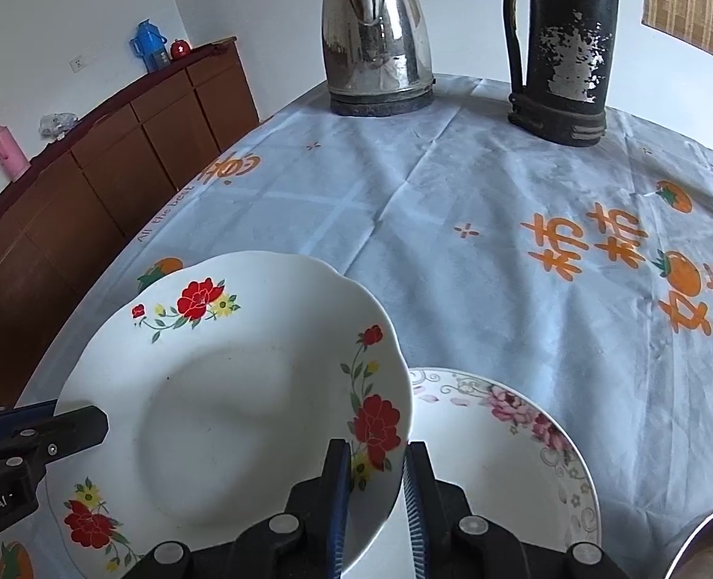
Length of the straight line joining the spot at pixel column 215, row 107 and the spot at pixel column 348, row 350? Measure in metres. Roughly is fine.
~2.36m

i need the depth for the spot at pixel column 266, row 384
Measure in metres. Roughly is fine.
~0.17m

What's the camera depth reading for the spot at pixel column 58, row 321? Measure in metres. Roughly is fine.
~1.45m

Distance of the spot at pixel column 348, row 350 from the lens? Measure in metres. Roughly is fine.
~0.15m

